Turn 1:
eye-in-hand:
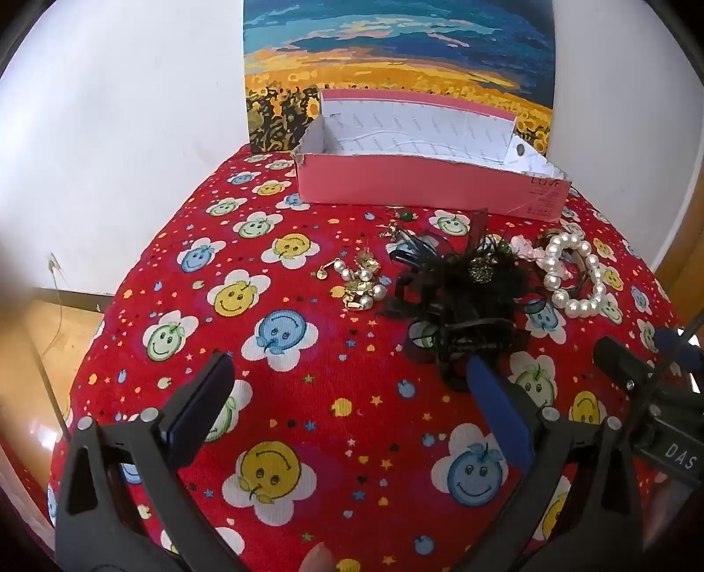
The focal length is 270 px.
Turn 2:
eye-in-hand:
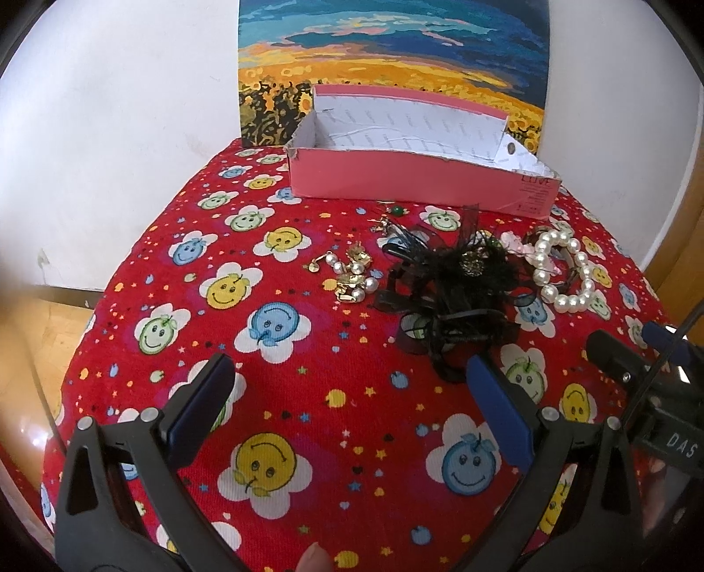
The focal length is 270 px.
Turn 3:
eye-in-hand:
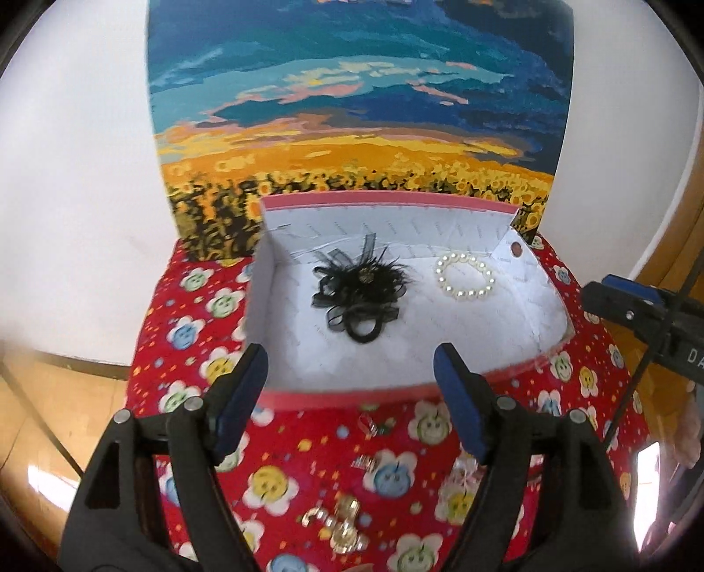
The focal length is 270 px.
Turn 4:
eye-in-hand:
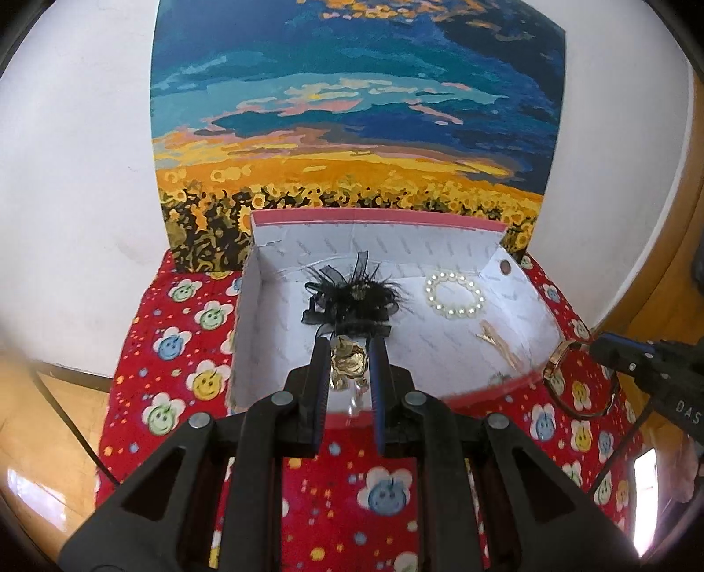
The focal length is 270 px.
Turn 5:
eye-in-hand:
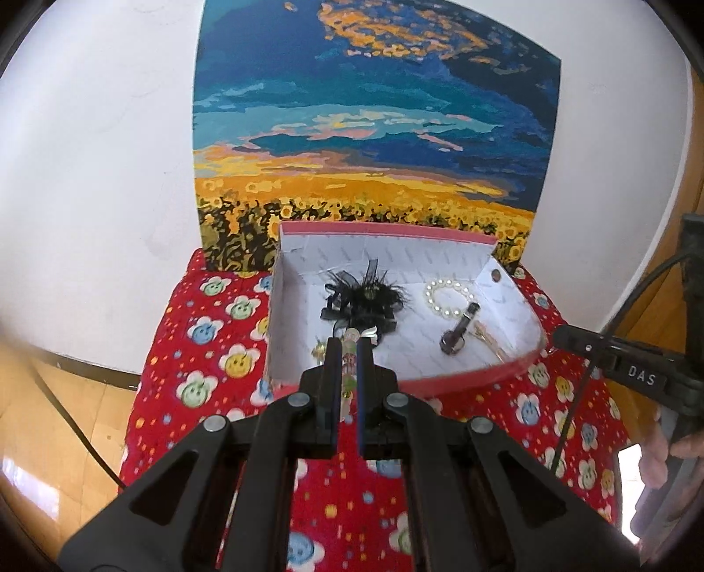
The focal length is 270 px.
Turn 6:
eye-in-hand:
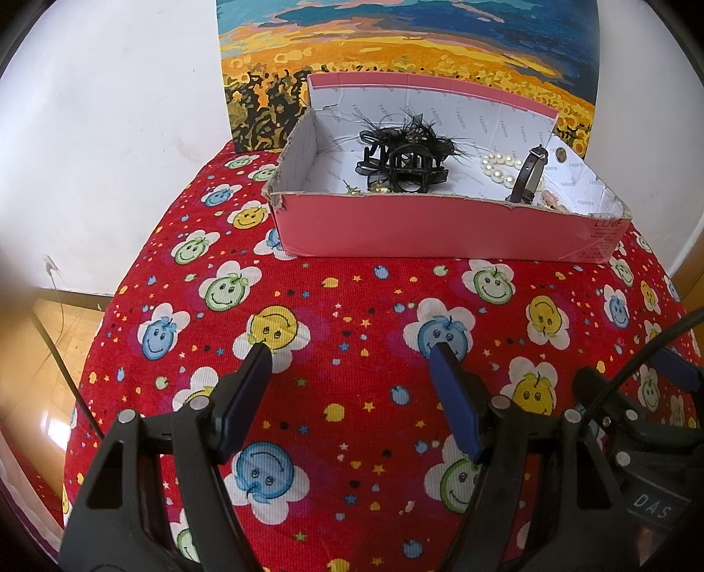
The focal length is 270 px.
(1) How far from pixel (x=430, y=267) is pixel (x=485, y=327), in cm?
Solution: 5 cm.
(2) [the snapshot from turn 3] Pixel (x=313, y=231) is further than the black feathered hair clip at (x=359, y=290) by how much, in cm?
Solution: 4 cm.
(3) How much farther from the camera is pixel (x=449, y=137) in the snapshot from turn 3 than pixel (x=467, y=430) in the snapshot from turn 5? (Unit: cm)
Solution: 18 cm.
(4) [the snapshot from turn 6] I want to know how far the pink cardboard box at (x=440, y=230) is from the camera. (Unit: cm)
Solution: 14 cm.
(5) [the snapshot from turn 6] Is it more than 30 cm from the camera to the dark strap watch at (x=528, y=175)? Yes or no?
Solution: No.
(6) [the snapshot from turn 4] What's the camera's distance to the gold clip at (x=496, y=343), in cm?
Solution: 24 cm.
